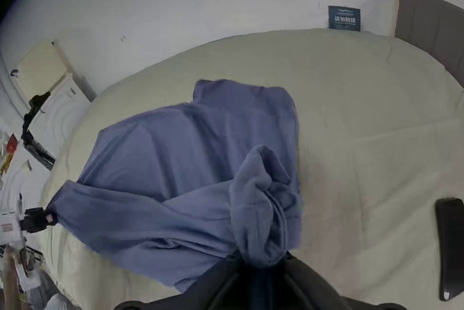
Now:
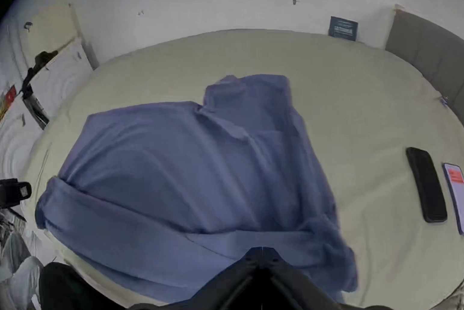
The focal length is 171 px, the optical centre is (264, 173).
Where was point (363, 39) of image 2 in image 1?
[369, 28]
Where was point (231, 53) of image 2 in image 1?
[212, 77]
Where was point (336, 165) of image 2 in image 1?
[335, 261]
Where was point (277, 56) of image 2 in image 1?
[265, 72]
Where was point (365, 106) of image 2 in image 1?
[383, 140]
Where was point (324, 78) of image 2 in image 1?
[326, 100]
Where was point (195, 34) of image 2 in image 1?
[182, 51]
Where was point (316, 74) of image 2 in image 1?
[315, 95]
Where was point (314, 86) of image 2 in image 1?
[313, 118]
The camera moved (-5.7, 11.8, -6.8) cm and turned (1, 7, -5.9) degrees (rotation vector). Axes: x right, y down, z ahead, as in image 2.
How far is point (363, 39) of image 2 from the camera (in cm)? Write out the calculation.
In image 1: (369, 28)
Lens distortion: too large to triangulate
Estimated depth ≈ 73.2 cm
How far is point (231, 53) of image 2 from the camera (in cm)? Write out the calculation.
In image 1: (212, 77)
Lens distortion: too large to triangulate
Estimated depth ≈ 46.6 cm
